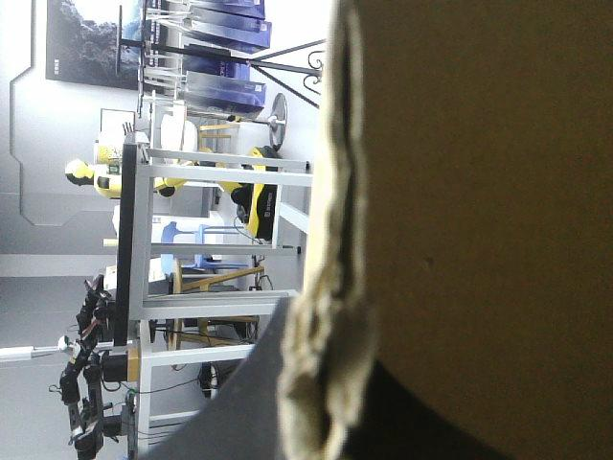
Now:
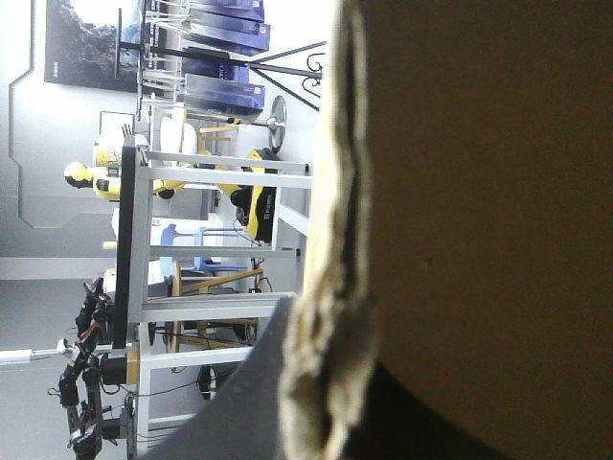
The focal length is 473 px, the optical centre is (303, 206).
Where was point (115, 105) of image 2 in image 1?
[116, 103]
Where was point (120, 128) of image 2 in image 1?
[121, 126]
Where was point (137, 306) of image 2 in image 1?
[138, 303]
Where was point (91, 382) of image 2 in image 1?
[92, 379]
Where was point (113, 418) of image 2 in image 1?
[114, 415]
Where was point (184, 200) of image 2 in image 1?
[184, 198]
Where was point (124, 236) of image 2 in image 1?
[124, 233]
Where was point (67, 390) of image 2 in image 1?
[68, 387]
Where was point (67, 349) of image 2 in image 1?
[68, 346]
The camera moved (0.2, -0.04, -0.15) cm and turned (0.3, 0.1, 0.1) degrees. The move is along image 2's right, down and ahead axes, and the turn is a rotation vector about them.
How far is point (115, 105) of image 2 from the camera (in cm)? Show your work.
In image 1: (116, 103)
Lens distortion: small
Corrected for the turn = (116, 103) rotated by (-0.3, -0.1, -0.1) degrees = (115, 106)
Disparity in y = 106 - 105 = 1 px, too small to triangulate
Depth: about 475.1 cm
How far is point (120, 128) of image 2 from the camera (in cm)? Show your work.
In image 1: (121, 126)
Lens distortion: small
Corrected for the turn = (121, 126) rotated by (-0.3, -0.1, -0.1) degrees = (120, 129)
Disparity in y = 129 - 128 = 1 px, too small to triangulate
Depth: about 480.1 cm
